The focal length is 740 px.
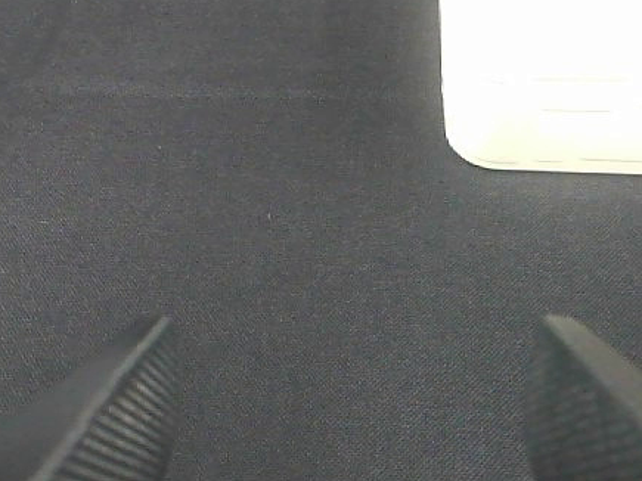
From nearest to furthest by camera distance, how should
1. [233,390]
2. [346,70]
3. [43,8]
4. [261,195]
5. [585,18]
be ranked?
[585,18]
[233,390]
[261,195]
[346,70]
[43,8]

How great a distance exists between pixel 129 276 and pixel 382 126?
0.578ft

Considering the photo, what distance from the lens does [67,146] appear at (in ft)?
1.542

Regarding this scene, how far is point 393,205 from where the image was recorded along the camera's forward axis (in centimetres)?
42.4

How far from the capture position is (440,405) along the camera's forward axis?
357mm

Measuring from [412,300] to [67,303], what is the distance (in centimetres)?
18.5

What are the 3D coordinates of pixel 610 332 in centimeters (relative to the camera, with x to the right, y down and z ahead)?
(14.4, 4.6, 36.9)

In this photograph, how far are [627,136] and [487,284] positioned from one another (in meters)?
0.111

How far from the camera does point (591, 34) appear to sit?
0.335 meters

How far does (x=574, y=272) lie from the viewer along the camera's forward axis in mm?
389

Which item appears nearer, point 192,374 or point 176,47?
point 192,374

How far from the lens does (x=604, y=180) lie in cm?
42.0

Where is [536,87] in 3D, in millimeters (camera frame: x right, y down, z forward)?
(110, -78, 369)

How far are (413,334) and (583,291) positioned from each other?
3.60 inches

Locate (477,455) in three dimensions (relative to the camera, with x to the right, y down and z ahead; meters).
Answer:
(0.071, 0.097, 0.343)

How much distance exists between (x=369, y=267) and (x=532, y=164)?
114mm

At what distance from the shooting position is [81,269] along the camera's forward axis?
41.9 centimetres

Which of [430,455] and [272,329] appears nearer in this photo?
[430,455]

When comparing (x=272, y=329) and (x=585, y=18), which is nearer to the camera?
(x=585, y=18)

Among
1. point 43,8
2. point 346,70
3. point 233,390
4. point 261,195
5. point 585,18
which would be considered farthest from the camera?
point 43,8

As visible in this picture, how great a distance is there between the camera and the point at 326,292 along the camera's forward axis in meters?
0.396

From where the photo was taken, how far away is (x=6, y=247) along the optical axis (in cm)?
43.1

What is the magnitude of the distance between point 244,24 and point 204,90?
68mm
